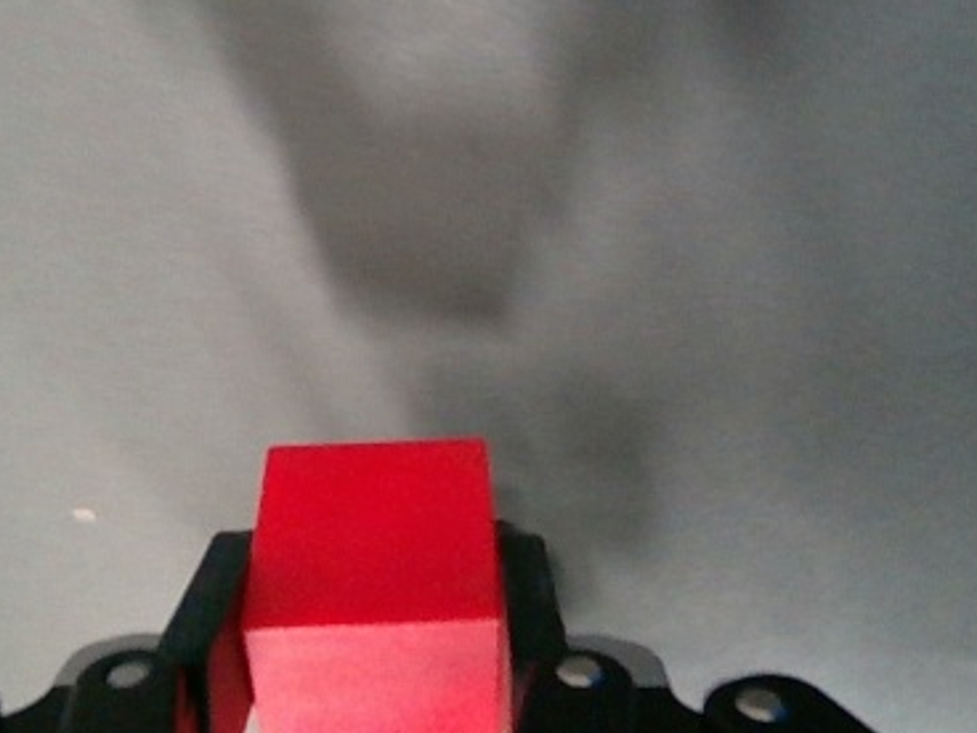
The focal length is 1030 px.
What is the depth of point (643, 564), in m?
0.233
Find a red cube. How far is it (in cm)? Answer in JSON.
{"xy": [378, 654], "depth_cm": 13.1}
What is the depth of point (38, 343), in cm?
20.2
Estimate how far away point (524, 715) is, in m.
0.108
